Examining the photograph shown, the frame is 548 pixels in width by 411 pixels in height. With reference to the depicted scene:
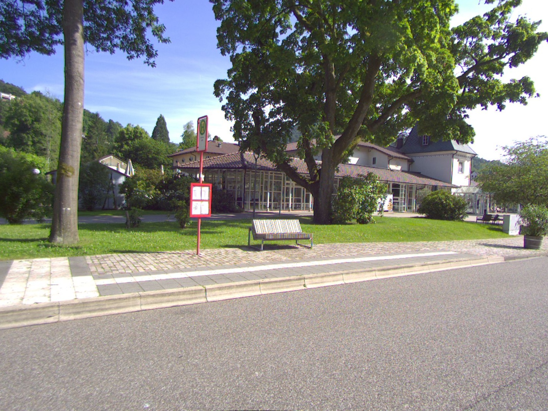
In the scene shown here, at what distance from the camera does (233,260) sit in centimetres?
712

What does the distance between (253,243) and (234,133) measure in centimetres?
788

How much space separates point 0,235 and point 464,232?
18781 mm

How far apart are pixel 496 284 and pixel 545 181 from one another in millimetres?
20940

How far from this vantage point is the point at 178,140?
74739 mm

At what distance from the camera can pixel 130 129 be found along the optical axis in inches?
2780

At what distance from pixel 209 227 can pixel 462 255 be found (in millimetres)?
8236

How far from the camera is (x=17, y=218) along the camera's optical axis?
1173 centimetres

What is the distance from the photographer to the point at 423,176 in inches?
1773

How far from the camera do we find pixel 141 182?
2437 cm

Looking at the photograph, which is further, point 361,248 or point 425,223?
point 425,223

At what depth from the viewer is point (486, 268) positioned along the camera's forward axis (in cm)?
880

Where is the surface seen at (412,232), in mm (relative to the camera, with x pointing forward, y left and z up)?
(15320, -6116, -1134)

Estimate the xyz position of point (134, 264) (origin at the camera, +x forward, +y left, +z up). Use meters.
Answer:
(6.22, 2.64, -1.06)

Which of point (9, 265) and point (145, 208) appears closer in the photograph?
point (9, 265)

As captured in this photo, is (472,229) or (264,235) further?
(472,229)

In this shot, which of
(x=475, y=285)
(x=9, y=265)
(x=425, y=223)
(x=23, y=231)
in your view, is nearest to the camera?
(x=9, y=265)

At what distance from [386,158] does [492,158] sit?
2185cm

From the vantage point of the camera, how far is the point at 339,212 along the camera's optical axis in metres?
17.3

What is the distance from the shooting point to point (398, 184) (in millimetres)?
38579

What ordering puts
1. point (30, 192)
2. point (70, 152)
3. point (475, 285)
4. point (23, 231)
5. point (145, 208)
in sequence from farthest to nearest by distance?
point (145, 208) > point (30, 192) > point (23, 231) > point (70, 152) > point (475, 285)

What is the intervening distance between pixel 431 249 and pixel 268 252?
18.0 feet

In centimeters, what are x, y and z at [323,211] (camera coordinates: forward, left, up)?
(1813, -263, -31)
